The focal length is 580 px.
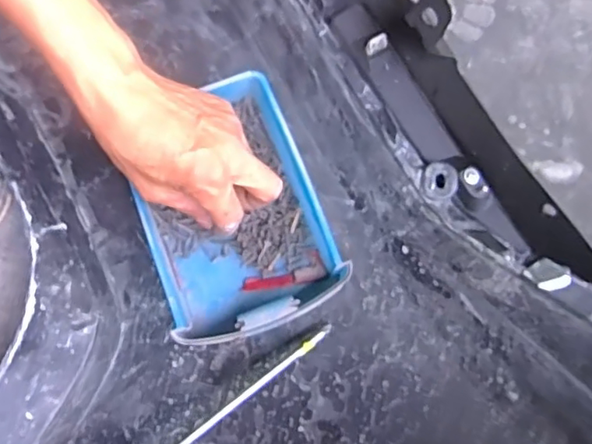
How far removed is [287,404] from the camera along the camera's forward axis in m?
0.437

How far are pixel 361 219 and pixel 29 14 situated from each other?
0.287 m

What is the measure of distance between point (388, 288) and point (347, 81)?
0.551ft

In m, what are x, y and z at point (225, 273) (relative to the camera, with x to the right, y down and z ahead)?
(-0.056, 0.040, 0.454)

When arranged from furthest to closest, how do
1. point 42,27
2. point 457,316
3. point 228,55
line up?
point 228,55 > point 457,316 > point 42,27

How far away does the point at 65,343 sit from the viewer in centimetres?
40.5

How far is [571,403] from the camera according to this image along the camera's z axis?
41.3 centimetres

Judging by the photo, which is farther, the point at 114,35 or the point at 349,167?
the point at 349,167

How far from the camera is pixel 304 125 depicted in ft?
1.654

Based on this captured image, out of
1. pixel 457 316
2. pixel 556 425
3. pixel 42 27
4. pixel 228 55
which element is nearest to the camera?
pixel 42 27

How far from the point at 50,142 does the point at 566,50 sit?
1.510ft

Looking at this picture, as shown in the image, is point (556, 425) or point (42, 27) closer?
point (42, 27)

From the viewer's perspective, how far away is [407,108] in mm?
478

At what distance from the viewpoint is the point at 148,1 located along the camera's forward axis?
1.666 feet

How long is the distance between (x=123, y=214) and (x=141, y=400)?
14.9cm

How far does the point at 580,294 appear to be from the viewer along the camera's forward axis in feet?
1.354

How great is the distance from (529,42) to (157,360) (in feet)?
1.382

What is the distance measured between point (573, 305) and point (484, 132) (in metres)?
0.136

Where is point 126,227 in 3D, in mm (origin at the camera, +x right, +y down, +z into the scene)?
(-140, 5, 471)

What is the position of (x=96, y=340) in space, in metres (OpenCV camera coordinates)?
(-0.148, 0.087, 0.419)

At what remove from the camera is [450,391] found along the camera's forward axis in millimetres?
435

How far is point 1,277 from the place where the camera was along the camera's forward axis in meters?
0.470

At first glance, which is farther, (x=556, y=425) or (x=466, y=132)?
(x=466, y=132)
